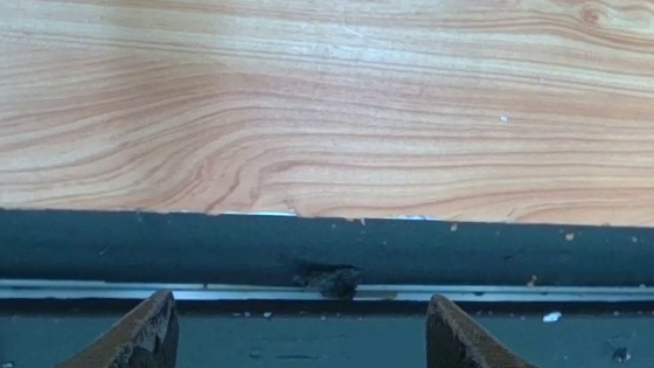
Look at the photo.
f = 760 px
From the viewpoint of this photo, point 47,62 is 21.1 cm away.
From the viewpoint of this photo, point 229,174 is 23.8 cm away.
From the viewpoint of this photo, point 412,127 is 24.7 cm away.
From the viewpoint of this photo, point 187,314 is 25.6 cm away.
From the viewpoint of this photo, point 255,212 is 24.6 cm away.
From the viewpoint of this photo, point 333,0 is 22.3 cm away.
The range from the camera to point 618,176 is 27.4 cm.
